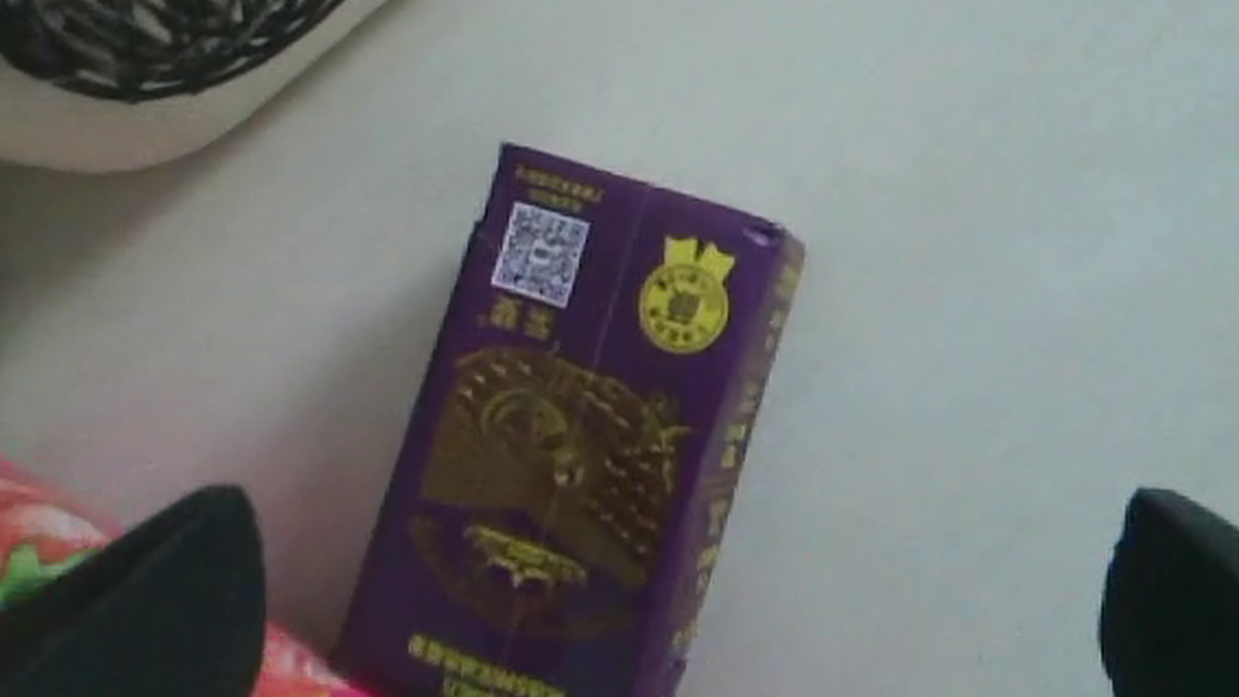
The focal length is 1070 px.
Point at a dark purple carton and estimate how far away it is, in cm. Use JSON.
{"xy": [577, 462], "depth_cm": 15.9}
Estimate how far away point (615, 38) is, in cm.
20.4
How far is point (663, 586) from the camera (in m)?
0.155
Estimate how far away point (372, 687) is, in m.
0.162
